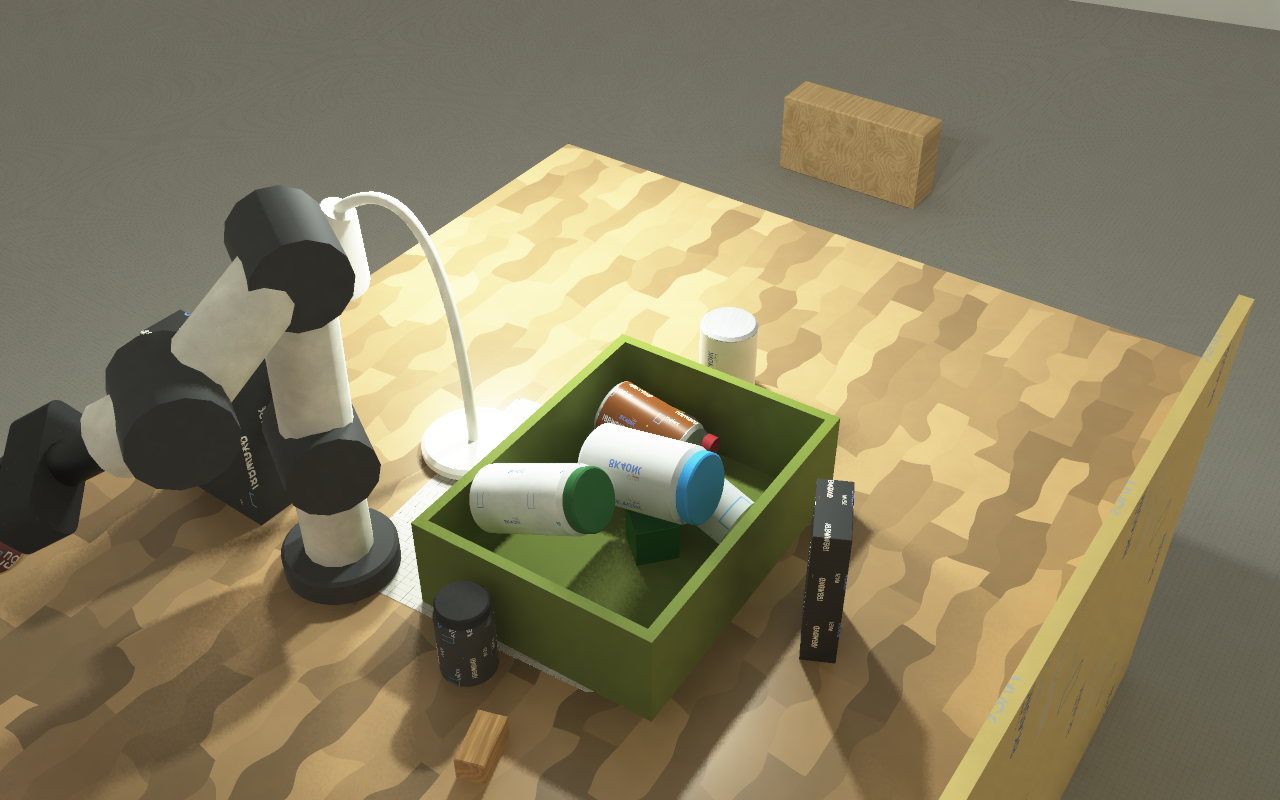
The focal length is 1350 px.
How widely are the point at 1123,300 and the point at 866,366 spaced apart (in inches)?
58.28

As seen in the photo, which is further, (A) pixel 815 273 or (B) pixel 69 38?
(B) pixel 69 38

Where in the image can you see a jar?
(657, 473)

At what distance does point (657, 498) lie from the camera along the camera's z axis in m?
1.420

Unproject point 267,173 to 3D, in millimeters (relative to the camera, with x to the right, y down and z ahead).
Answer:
(-969, -589, 3511)

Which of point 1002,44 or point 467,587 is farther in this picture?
point 1002,44

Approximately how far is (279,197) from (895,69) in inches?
119.37

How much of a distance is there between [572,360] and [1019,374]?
600 mm

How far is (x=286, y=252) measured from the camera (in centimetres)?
121.0

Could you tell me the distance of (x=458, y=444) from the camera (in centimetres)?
166.7

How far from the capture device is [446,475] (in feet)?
5.372

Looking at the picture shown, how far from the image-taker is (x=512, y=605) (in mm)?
1390

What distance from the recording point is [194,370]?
118.0cm

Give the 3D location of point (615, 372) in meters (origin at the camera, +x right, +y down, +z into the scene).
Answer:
(-0.030, -0.034, 1.667)

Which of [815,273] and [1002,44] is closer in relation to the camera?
[815,273]

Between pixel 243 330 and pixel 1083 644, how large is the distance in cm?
96.9

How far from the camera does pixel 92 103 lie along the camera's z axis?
382.1 cm

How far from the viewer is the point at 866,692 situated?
1.391 meters
